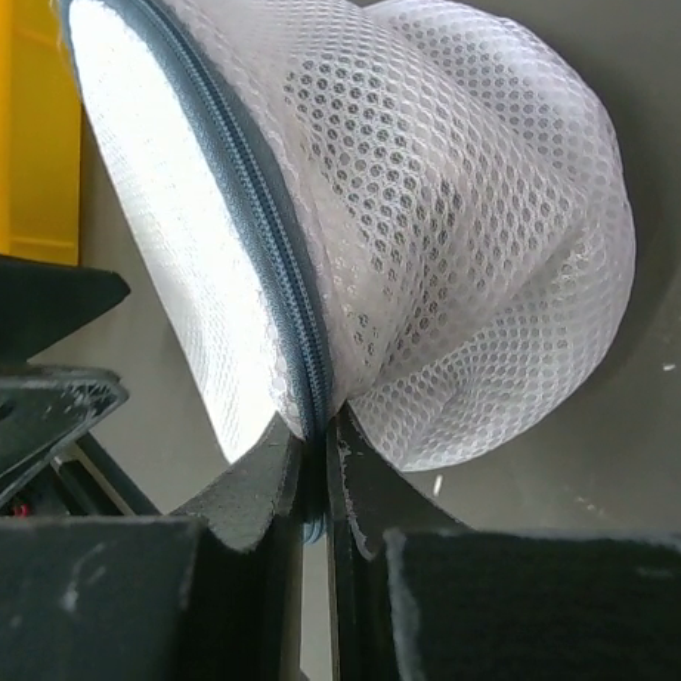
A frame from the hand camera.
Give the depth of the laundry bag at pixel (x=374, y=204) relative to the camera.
About 4.7 inches

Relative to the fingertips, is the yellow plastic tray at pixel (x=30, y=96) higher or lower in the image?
Higher

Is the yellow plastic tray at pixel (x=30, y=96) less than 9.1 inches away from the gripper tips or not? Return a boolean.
False

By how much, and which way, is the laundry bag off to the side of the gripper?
Right 0.5 inches

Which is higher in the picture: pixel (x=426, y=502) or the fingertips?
The fingertips

